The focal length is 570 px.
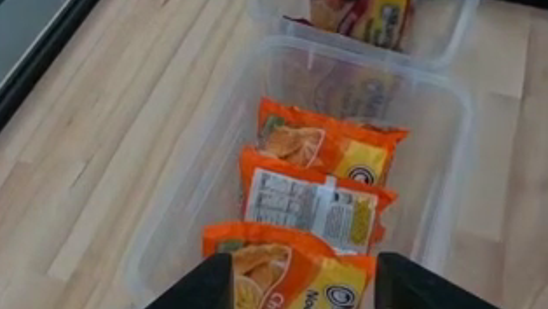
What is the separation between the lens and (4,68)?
6.177 feet

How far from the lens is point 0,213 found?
21.20 inches

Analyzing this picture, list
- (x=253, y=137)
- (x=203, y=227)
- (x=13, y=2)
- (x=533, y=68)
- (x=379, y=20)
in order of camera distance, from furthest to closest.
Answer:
(x=13, y=2) → (x=533, y=68) → (x=379, y=20) → (x=253, y=137) → (x=203, y=227)

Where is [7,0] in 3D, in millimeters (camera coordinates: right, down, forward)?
(-990, -570, 2096)

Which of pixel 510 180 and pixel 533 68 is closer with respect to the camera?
pixel 510 180

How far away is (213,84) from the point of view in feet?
2.12

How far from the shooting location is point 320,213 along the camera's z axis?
1.411 ft

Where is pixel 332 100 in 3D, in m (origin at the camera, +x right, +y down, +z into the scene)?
(0.050, -0.046, 0.494)

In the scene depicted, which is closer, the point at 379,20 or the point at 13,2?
the point at 379,20

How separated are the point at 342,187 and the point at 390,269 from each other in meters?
0.33

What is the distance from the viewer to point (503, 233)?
538 mm

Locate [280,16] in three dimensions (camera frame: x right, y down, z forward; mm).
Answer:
(5, -120, 501)

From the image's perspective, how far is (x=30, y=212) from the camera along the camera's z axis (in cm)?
54.1

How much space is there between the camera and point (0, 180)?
0.56m

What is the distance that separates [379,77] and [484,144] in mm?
187

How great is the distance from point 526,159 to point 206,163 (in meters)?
0.35

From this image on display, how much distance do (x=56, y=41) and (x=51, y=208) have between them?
228 mm

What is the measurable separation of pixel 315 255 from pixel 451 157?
125mm

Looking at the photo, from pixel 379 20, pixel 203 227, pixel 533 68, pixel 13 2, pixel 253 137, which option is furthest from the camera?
pixel 13 2

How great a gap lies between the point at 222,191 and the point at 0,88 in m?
0.33

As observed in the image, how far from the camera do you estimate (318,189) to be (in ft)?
1.40

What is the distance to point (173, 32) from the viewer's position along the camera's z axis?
69.8cm

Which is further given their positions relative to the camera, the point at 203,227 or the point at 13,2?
the point at 13,2
